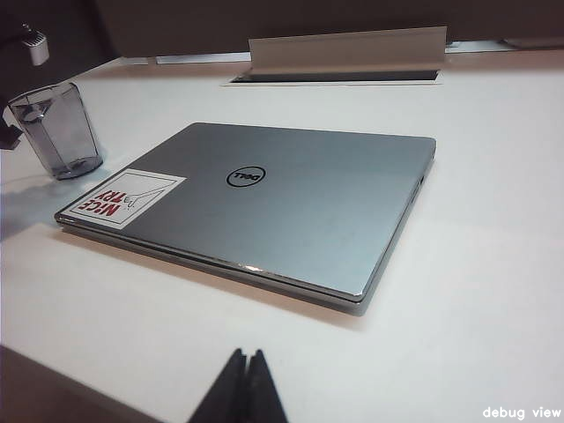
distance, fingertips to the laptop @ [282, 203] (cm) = 26.2
